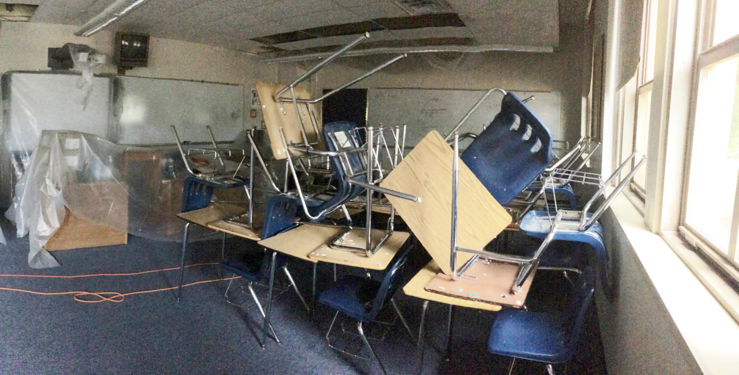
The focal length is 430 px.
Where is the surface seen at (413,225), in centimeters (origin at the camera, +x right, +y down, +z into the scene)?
(18, 15, 174)

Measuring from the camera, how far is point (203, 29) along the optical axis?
17.0 ft

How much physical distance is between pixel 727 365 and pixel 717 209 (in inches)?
36.1

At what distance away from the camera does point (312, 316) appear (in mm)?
2814

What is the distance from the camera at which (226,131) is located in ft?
21.1

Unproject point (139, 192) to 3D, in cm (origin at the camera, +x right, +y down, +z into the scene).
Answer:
(-226, 5, 420)

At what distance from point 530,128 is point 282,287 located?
2408mm

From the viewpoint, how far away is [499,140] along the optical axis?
158 centimetres

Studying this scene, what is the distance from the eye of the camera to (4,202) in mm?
5051

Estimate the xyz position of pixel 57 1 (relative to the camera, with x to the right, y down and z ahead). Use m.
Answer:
(-2.95, -1.75, 4.04)

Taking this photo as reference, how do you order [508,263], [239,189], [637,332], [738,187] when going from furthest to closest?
[239,189] > [508,263] > [637,332] > [738,187]

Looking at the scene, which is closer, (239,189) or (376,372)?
(376,372)

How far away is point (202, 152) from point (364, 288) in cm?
315

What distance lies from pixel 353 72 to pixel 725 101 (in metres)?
5.93

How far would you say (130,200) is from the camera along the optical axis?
4113 mm

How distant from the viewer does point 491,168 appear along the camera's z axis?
62.7 inches

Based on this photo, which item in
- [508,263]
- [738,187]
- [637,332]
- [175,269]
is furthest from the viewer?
[175,269]

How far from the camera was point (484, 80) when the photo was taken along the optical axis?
6.18 metres

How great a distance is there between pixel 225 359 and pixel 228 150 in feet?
7.02

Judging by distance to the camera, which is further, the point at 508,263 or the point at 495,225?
the point at 508,263

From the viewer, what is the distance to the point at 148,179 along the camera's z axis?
4301mm

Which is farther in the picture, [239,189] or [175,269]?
[239,189]

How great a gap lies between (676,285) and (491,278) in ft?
2.27
